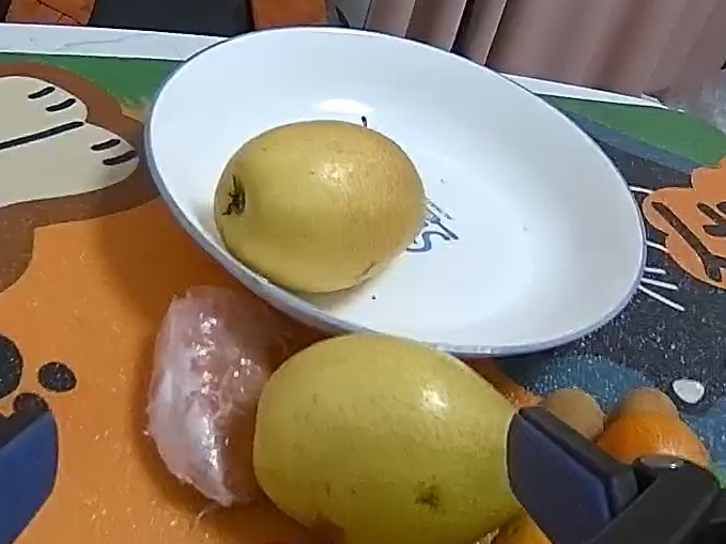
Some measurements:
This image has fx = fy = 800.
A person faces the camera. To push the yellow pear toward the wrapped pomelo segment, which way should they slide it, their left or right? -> Right
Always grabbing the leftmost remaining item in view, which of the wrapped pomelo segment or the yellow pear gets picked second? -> The yellow pear
